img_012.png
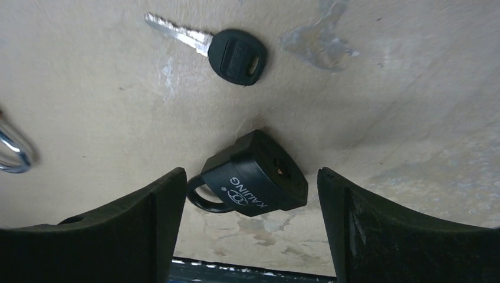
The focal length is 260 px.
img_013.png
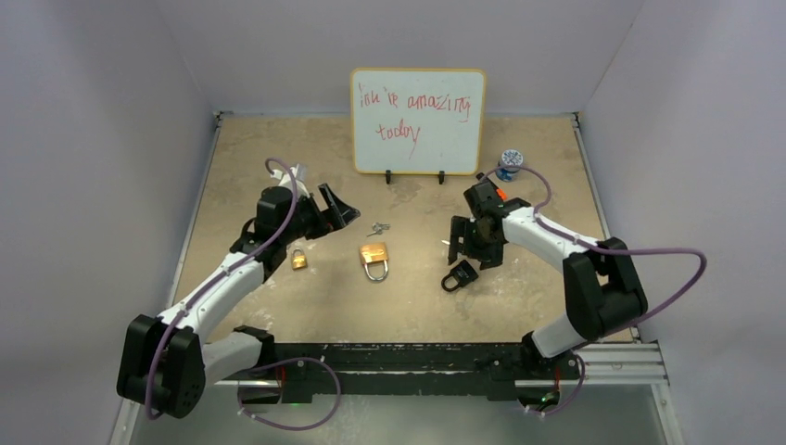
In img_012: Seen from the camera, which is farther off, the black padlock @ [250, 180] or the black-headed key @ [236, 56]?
The black padlock.
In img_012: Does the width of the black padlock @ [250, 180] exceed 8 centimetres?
No.
